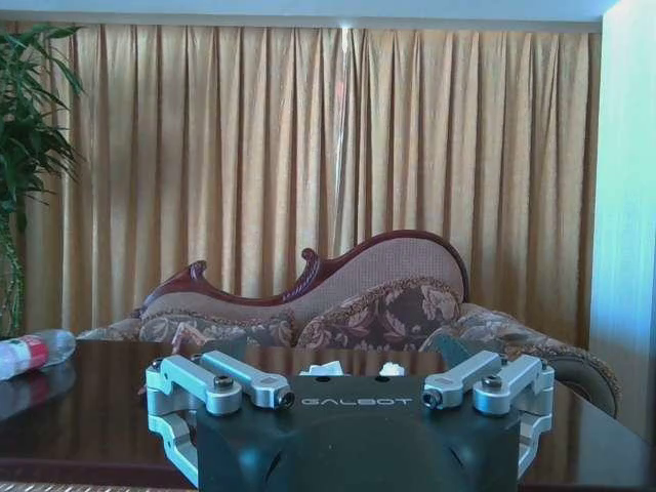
Taking 0.37 m as the threshold, is the bottle at column 36, row 351 beyond it from the camera? Return a boolean. Answer: True
Please identify which of the spot at column 305, row 112 and the spot at column 628, row 142 is nearest the camera. Answer: The spot at column 628, row 142 is nearer the lens.
Need depth of the spot at column 544, row 55 from the camera. Answer: Roughly 2.53 m.
how far away is the spot at column 245, row 232 from the camera in this shot Answer: 2.56 m.
How far does the camera sit from the spot at column 437, row 169? Answer: It's 2.56 m away.
Where along the depth axis is the spot at column 210, row 277, counting from the camera? Answer: Looks like 2.56 m.
